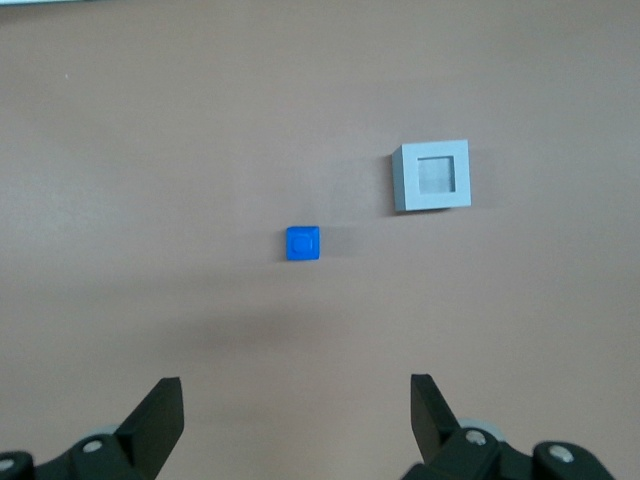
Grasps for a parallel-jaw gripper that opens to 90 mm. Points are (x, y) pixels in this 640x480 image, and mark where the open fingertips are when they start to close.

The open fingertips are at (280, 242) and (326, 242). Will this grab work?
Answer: Yes

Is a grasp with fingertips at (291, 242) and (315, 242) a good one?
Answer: No

